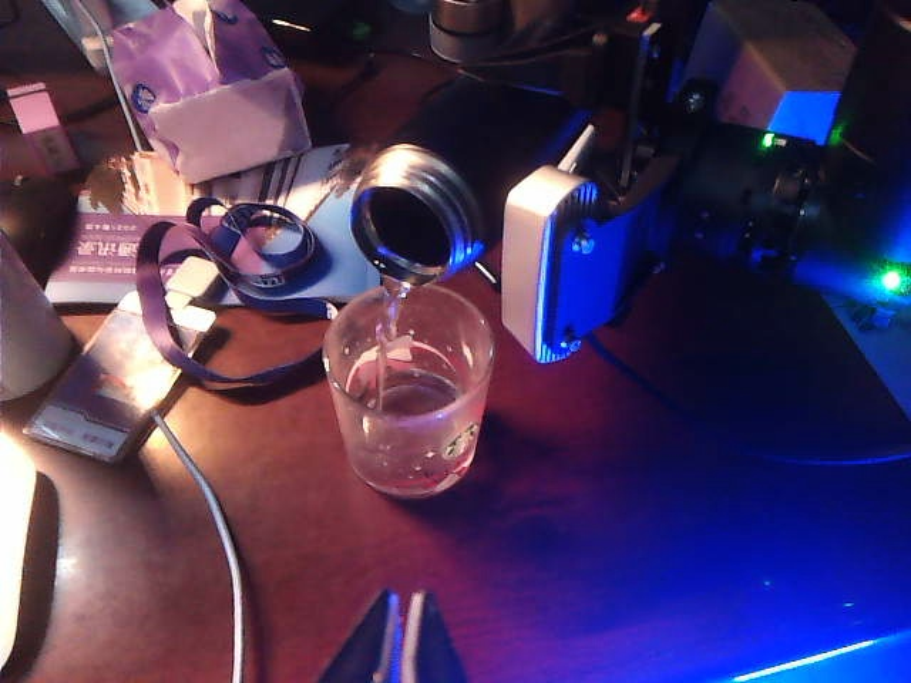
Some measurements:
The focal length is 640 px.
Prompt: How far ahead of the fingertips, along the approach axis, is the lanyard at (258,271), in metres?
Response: 0.321 metres

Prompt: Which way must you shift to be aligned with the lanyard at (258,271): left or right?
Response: Left

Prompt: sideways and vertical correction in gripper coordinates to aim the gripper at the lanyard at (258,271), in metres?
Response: Left by 0.128 metres; down by 0.082 metres

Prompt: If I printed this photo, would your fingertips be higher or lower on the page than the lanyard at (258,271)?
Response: Lower

